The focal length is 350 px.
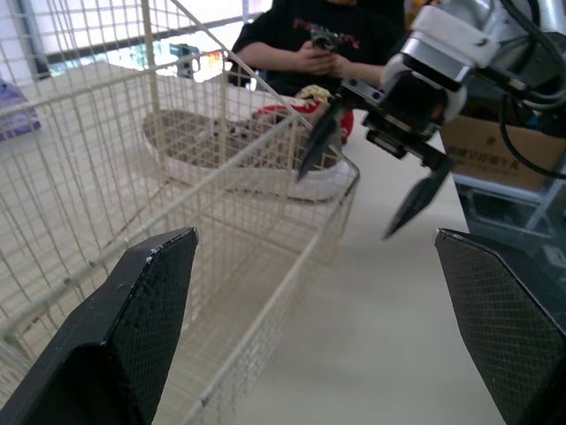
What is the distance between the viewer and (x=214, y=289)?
320 mm

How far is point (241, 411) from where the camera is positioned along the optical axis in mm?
235

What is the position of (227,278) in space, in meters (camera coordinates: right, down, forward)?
(-0.054, 0.063, 0.333)

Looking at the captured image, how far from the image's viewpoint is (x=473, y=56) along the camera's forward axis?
23.4 cm

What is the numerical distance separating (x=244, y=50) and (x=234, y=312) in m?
1.02

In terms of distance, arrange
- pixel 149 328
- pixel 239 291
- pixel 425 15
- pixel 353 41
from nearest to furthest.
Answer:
pixel 149 328, pixel 425 15, pixel 239 291, pixel 353 41

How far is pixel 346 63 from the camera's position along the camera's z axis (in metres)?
1.01

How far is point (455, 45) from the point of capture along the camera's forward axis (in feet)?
0.77

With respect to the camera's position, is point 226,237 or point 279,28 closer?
point 226,237

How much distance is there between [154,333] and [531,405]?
0.237ft

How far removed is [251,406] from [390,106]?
0.24m

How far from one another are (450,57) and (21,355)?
28.4 centimetres

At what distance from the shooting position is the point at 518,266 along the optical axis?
6.8 cm

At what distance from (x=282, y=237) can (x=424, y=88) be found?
0.21 meters

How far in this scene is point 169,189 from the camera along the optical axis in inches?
16.56

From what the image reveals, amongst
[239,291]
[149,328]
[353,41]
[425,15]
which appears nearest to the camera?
[149,328]

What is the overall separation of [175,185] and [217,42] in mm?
207

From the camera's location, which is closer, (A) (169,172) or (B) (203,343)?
(B) (203,343)

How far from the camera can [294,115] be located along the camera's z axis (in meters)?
0.27

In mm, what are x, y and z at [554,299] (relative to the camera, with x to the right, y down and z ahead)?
(48, 16, 61)

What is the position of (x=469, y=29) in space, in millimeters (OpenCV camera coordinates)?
(124, -122, 230)

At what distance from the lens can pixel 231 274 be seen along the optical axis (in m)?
0.34
